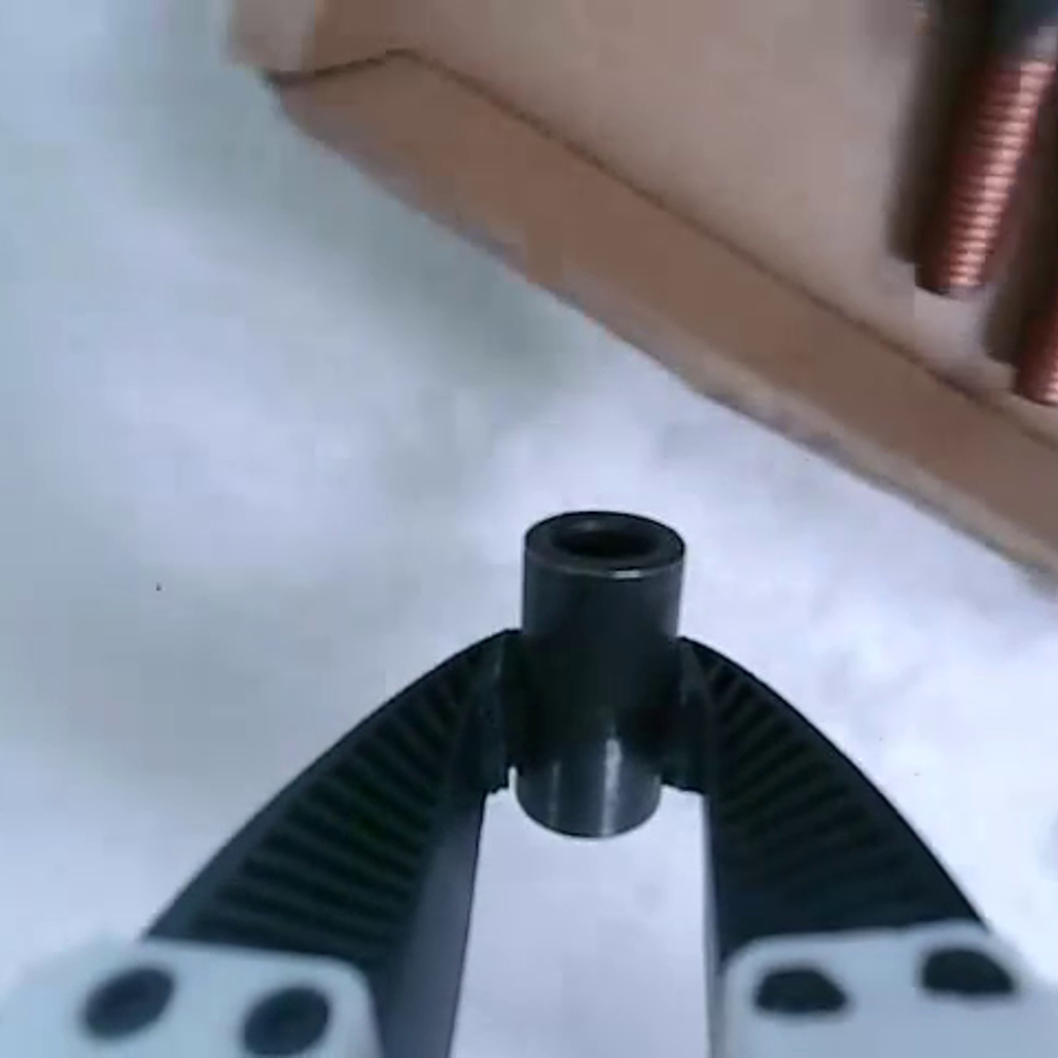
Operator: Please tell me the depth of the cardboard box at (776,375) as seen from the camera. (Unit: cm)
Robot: Around 10.8 centimetres.
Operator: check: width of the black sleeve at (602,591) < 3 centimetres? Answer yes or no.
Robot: yes
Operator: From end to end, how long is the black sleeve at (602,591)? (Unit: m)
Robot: Somewhere around 0.041 metres.
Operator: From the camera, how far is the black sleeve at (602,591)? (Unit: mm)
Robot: I'd say 114 millimetres.
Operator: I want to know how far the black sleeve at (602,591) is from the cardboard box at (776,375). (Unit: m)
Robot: It's about 0.031 metres.
